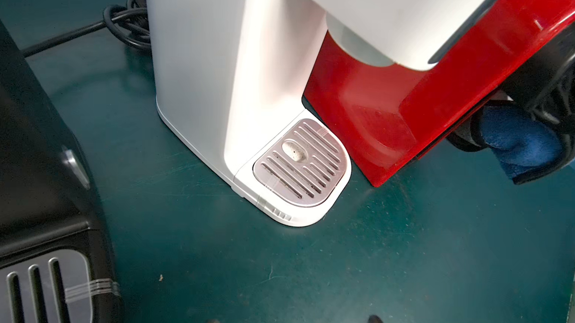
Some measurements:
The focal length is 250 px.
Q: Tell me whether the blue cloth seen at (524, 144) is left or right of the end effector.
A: right
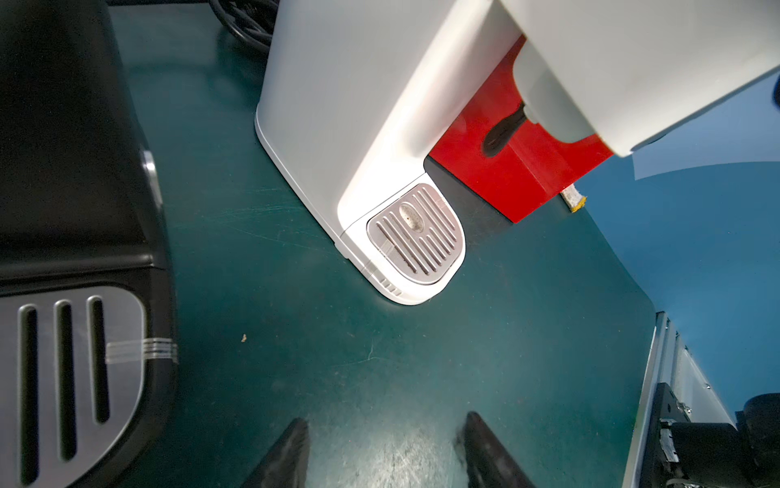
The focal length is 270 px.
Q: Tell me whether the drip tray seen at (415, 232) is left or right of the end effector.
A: right
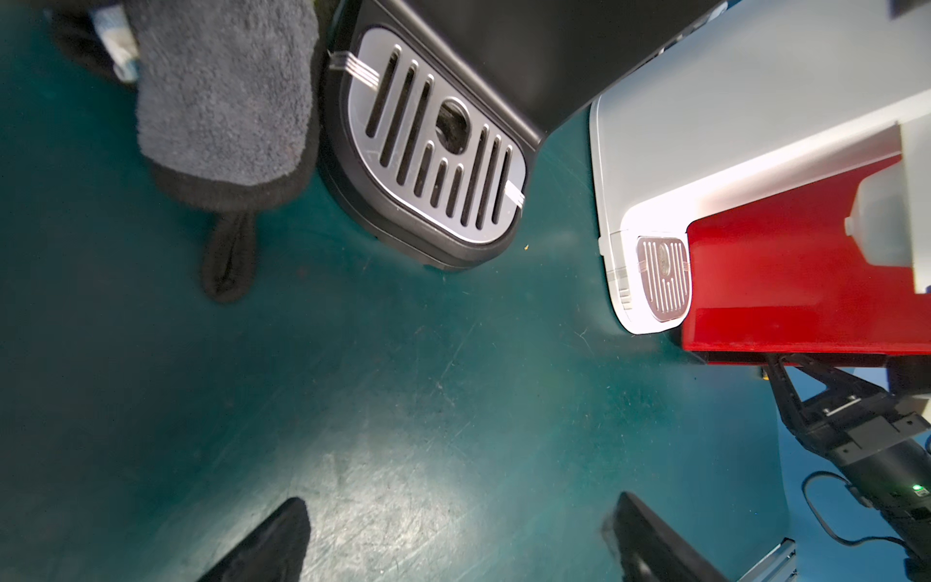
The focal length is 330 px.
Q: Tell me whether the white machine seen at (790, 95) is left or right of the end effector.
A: right
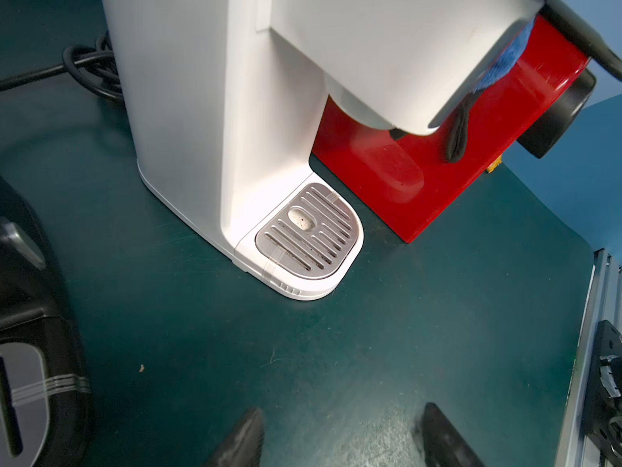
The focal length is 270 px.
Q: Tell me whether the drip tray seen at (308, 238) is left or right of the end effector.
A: left
